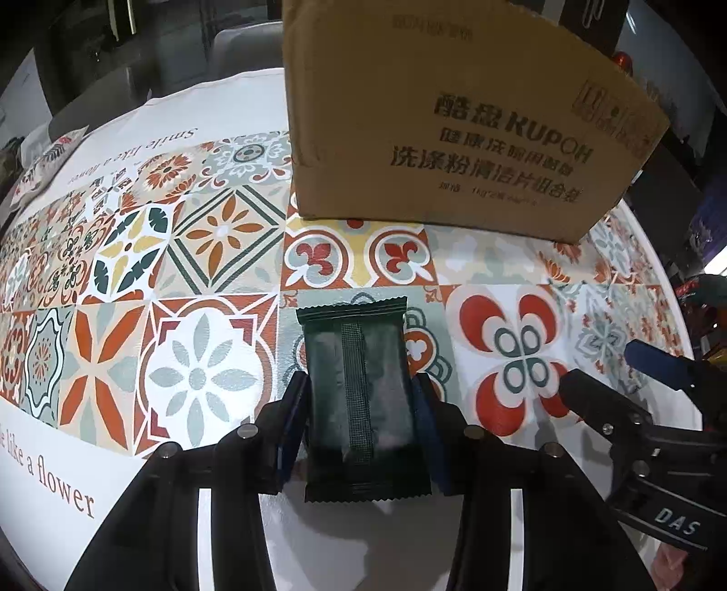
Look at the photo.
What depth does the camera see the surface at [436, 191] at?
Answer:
About 14.9 centimeters
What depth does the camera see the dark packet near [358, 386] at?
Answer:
About 11.7 centimeters
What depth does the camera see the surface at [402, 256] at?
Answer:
About 16.7 centimeters
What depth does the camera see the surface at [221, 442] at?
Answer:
About 7.0 centimeters
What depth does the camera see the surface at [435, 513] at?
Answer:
About 10.5 centimeters
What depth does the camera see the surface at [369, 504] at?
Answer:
About 10.6 centimeters
